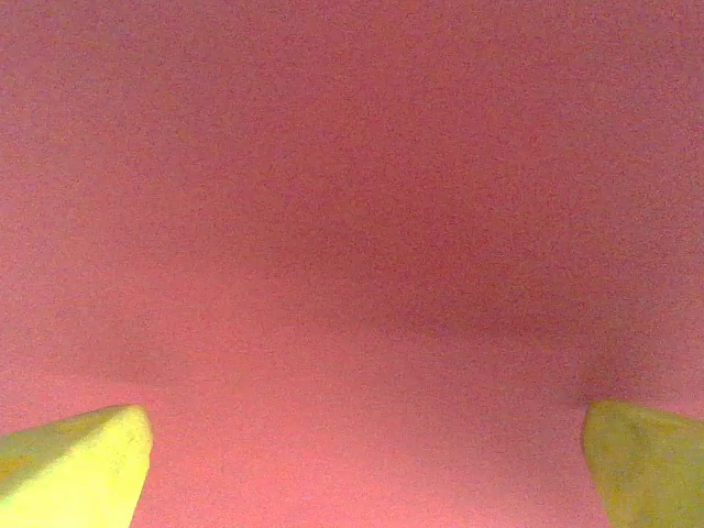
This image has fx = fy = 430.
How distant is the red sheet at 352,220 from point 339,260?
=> approximately 0.9cm
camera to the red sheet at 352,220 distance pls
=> approximately 8.4cm
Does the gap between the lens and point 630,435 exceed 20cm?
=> no
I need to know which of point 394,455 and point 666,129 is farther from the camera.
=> point 394,455
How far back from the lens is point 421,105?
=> approximately 7.5cm
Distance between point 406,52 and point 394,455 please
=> approximately 9.2cm
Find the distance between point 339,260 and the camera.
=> approximately 8.8cm
